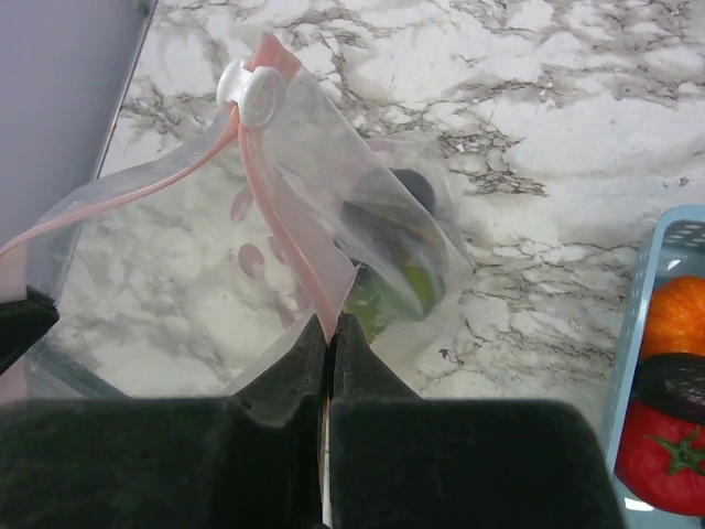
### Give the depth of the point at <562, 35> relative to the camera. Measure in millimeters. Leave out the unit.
392

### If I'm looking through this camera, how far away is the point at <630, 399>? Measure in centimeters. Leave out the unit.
31.1

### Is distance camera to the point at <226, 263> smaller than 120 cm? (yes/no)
yes

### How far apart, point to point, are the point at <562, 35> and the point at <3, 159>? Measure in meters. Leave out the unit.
0.648

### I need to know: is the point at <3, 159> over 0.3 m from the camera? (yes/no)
yes

